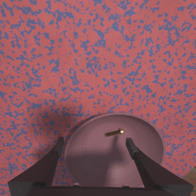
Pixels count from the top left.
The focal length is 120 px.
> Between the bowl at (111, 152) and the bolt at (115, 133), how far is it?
~4.3 cm.
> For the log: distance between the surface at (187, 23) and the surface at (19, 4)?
~20.3 cm.
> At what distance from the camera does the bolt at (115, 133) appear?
~18.4 cm.
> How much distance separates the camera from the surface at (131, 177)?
~19.8 cm.
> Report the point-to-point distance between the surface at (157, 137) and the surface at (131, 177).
~8.4 cm.
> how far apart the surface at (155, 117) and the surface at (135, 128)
~3.7 cm.
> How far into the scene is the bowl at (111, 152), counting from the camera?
~20.3 cm.
